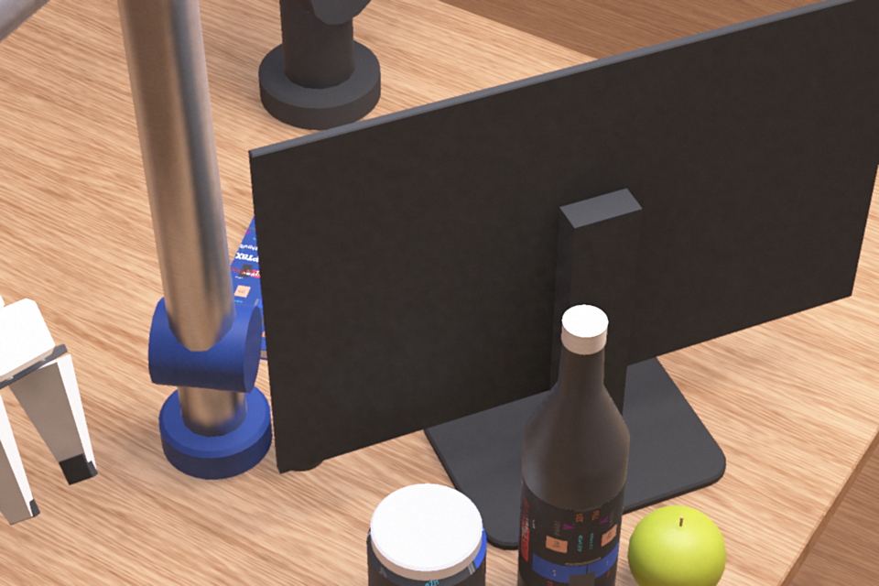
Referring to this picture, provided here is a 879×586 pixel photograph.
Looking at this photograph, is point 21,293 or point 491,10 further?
point 491,10

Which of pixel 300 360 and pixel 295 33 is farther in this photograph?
pixel 295 33

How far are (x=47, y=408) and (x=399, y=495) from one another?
0.34 m

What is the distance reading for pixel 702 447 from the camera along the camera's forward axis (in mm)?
1583

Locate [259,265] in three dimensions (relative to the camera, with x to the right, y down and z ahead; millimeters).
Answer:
(-125, -19, 1321)

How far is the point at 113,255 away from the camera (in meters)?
1.77

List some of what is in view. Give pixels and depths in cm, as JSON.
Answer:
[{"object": "bottle", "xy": [574, 468], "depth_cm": 132.6}, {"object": "monitor", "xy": [552, 218], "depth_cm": 140.0}]

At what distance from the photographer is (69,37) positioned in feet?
6.63

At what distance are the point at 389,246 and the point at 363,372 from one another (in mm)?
121

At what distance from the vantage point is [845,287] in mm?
1598

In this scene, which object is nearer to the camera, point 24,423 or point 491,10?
point 24,423

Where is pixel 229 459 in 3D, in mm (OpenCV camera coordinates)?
(-172, 136, 1552)

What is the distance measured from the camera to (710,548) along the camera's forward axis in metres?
1.44

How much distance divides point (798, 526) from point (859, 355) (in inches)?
8.23

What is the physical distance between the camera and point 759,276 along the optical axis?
1542 millimetres

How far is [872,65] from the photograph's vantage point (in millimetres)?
1430

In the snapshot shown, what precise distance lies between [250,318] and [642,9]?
6.537 ft

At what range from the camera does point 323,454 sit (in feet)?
4.83
